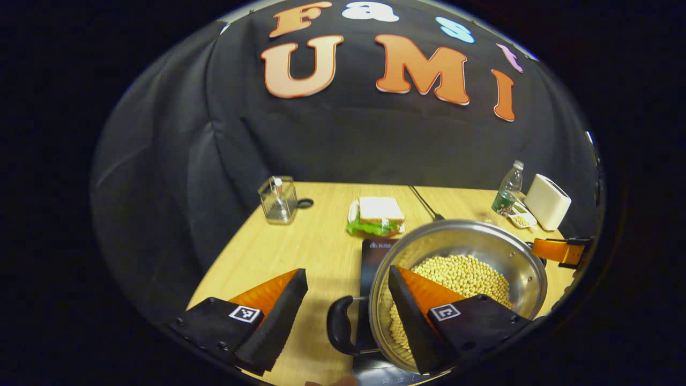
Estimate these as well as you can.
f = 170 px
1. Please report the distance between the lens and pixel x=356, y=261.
13.0in
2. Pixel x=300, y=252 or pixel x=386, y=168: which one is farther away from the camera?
Pixel x=386, y=168
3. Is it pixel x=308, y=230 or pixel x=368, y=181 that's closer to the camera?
Pixel x=308, y=230
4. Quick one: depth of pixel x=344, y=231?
16.4in
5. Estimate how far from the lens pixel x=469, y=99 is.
15.7in
